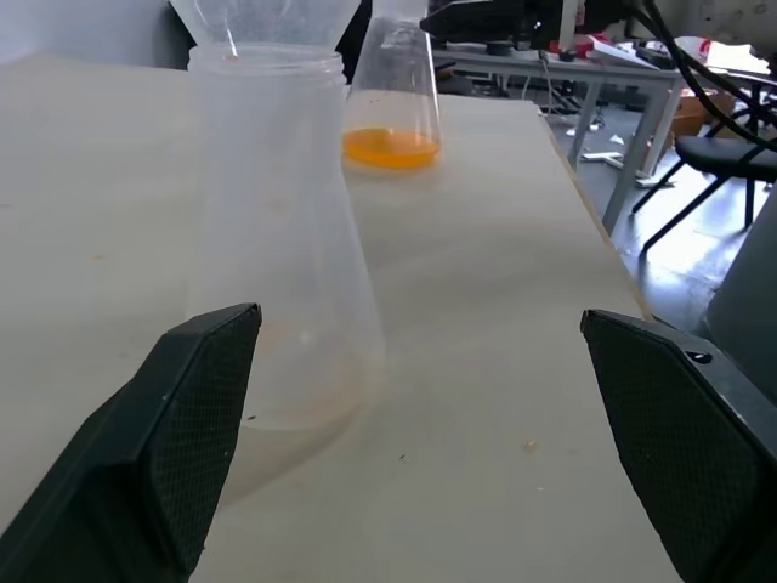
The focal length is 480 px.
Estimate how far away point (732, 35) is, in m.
0.31
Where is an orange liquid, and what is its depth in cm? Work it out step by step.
Pixel: (379, 146)
Opposite edges: (389, 166), (393, 129)
Size in the image = sqrt((393 - 389)^2 + (166 - 129)^2) = 37 px
True size: about 3.2 cm
Depth = focal length * true size / size in the image = 480 * 3.2 / 37 = 41.5 cm
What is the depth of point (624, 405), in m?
0.09
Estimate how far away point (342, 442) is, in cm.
19.3
